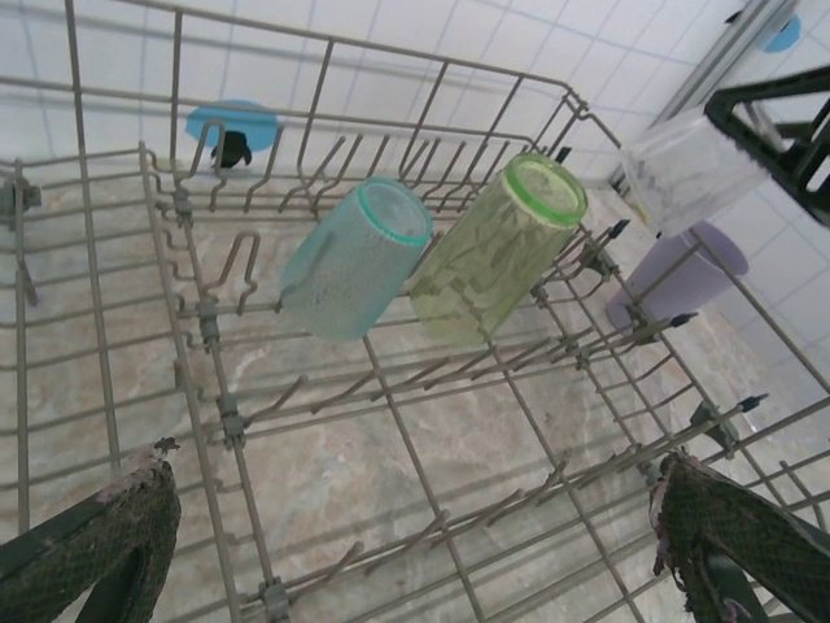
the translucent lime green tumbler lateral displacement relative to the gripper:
61mm right
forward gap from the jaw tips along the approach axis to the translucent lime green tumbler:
248mm
